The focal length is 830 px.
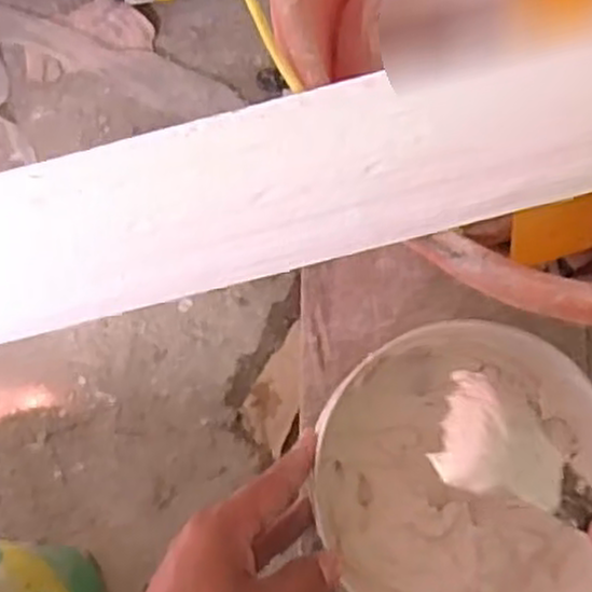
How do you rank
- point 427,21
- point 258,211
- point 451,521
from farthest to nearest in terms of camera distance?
point 451,521, point 427,21, point 258,211

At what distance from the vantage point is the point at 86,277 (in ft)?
1.080

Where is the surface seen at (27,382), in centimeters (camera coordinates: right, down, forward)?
(-43.4, 13.9, 131.6)

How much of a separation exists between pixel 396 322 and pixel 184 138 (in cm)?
24.3

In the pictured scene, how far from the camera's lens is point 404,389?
522 mm

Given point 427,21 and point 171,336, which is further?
point 171,336

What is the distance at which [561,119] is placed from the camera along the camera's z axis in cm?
33.7

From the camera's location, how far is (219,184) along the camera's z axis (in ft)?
1.091

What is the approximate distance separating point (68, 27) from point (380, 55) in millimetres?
1108

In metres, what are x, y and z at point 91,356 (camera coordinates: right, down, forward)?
(-0.328, 0.096, 1.307)

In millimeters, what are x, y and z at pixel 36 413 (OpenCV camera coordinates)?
(-415, 187, 1304)

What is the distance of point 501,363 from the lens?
0.526m

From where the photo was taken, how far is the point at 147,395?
1311mm

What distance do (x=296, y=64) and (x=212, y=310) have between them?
975 millimetres

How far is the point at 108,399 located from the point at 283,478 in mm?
919

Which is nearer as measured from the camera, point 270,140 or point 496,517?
point 270,140

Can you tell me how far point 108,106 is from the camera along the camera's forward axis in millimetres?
1400

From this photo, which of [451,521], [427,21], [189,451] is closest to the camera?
[427,21]

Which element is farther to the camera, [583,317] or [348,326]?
[348,326]

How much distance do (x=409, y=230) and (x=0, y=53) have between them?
4.014ft

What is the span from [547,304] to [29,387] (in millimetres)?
1112

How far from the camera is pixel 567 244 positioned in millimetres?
385

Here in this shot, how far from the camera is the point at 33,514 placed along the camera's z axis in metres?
1.271
